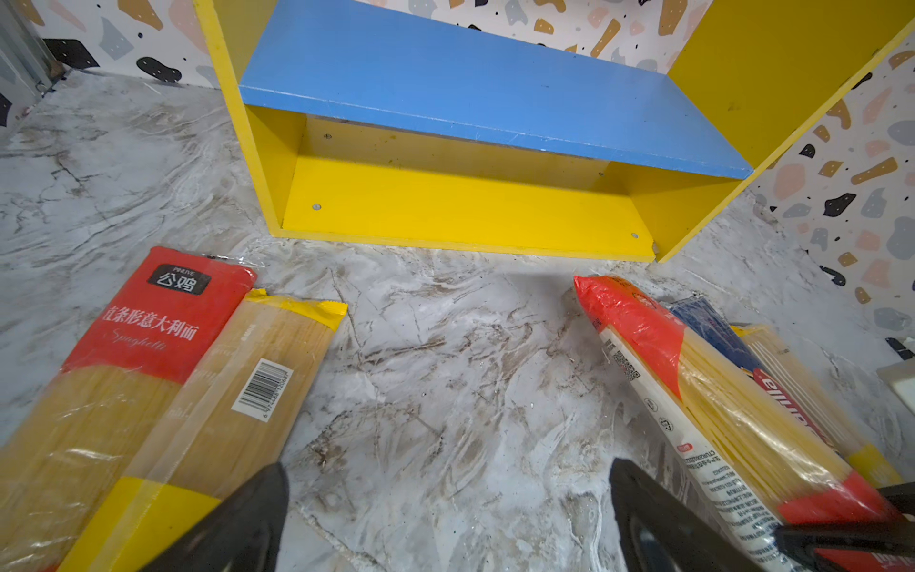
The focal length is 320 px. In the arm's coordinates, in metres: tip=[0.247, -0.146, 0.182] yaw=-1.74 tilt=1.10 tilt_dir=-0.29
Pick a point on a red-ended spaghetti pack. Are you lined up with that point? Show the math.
Red-ended spaghetti pack: pixel (770, 475)
Spot straight below the gripper: (393, 524)
Gap right in the picture ≈ 0.234 m
Gap up in the picture ≈ 0.021 m
Picture right, in the arm's axes = (cos(yaw), sin(yaw)) = (cos(-1.74), sin(-1.74)) = (-0.168, -0.986)
Picture up, in the arm's axes = (-sin(yaw), cos(yaw)) = (0.986, -0.168)
Move = gap right × picture right + gap up × picture up = 0.234 × (-0.168, -0.986) + 0.021 × (0.986, -0.168) = (-0.019, -0.234) m
Target = tip + move = (0.247, -0.146) + (-0.019, -0.234) = (0.228, -0.380) m
Length of the move = √((-0.019)² + (-0.234)²) = 0.235 m
Lined up (within 0.02 m)? 0.235 ≥ 0.02, so no
